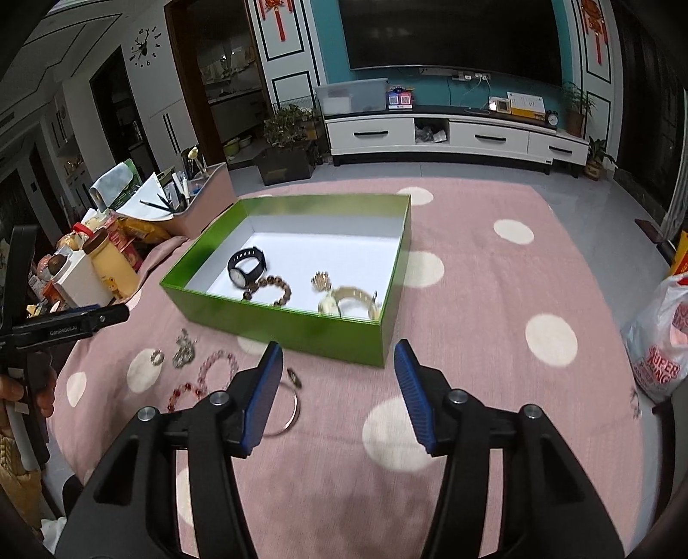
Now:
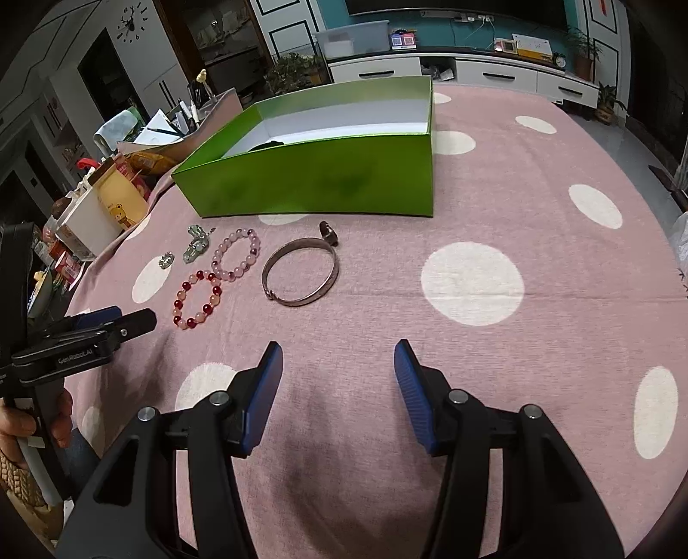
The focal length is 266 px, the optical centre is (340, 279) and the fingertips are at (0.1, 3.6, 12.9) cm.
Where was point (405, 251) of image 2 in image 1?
[354, 401]
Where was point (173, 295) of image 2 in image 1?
[166, 397]
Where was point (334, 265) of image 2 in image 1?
[297, 406]
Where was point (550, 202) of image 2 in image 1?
[501, 346]
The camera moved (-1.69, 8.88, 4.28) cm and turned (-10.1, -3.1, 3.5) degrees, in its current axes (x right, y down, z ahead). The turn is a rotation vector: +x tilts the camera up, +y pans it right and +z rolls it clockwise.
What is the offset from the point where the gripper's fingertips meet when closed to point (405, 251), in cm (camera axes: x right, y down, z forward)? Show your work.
Same point in image 1: (354, 401)
Lens distortion: too large to triangulate
Depth ~ 18.9 cm
Right of the camera = (x - centre x) * depth / focal length = (405 - 340) * 18.9 / 266 = 4.6 cm
Down from the camera = (y - centre y) * depth / focal length = (251 - 279) * 18.9 / 266 = -2.0 cm
Offset = (right, down, depth) - fingertips = (4.6, -2.0, 18.9) - (0.1, 3.6, 12.9) = (4.5, -5.6, 6.0) cm
If I closed now, would that point be between the fingertips? no
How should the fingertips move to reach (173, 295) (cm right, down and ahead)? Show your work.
Same point in image 1: (166, 397)
Lens distortion: too large to triangulate
Depth ~ 22.7 cm
Right of the camera ~ -16.7 cm
Down from the camera ~ 1.6 cm
Offset = (right, down, depth) - fingertips = (-16.7, 1.6, 22.7) - (0.1, 3.6, 12.9) = (-16.8, -2.0, 9.8) cm
If I closed now, would that point be between the fingertips? no
